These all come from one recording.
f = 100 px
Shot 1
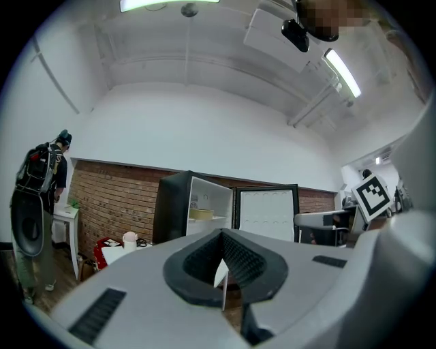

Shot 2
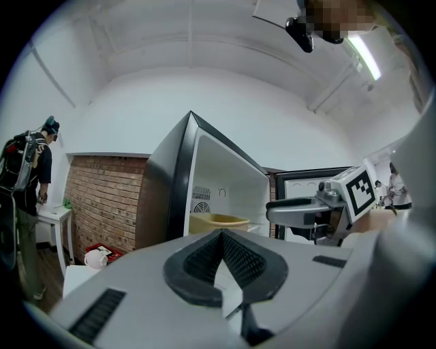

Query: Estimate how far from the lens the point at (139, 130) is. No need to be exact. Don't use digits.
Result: seventy-eight centimetres
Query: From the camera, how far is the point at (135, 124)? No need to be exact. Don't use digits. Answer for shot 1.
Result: one hundred six centimetres
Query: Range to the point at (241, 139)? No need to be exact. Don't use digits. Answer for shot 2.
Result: ninety centimetres
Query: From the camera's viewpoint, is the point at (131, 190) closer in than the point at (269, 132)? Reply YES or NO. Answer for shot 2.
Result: YES
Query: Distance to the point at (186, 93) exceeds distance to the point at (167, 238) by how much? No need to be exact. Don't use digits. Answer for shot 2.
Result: eighty-six centimetres
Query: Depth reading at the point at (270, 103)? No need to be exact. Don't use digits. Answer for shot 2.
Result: one hundred thirteen centimetres
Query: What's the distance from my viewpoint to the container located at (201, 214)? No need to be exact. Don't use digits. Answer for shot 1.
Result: forty-nine centimetres
